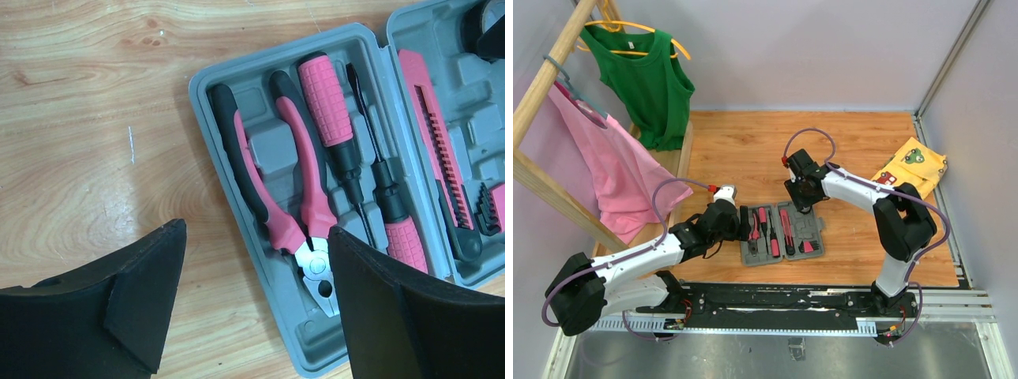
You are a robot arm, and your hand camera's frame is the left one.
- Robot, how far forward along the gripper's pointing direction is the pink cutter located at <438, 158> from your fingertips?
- 7.8 cm ahead.
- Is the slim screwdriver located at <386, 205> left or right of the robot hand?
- Right.
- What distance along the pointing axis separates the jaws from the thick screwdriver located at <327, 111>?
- 8.0 cm in the pointing direction.
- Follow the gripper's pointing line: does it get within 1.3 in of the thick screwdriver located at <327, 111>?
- Nope
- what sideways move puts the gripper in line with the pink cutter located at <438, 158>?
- It comes to 12.7 cm to the right.
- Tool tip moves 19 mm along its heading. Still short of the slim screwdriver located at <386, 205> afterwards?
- Yep
